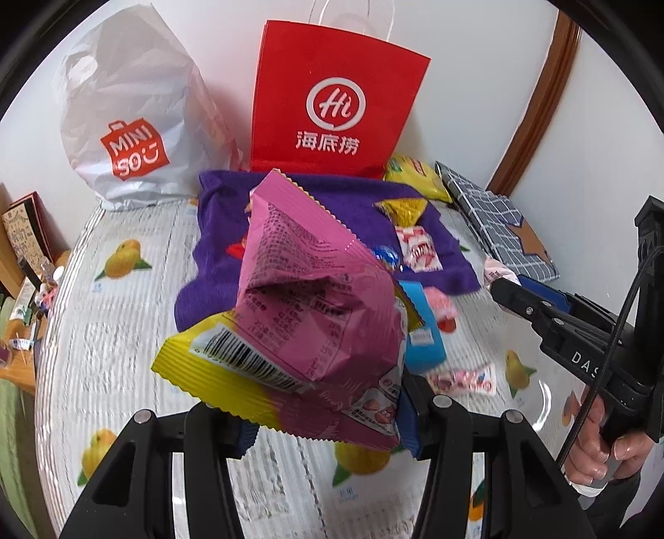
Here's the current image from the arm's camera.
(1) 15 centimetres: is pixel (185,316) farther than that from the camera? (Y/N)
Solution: Y.
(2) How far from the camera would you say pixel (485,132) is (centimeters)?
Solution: 48.1 centimetres.
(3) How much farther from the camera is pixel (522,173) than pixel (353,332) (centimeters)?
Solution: 46.0 centimetres.
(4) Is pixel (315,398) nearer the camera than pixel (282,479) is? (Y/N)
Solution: Y.
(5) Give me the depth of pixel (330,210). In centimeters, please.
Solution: 37.4 centimetres.
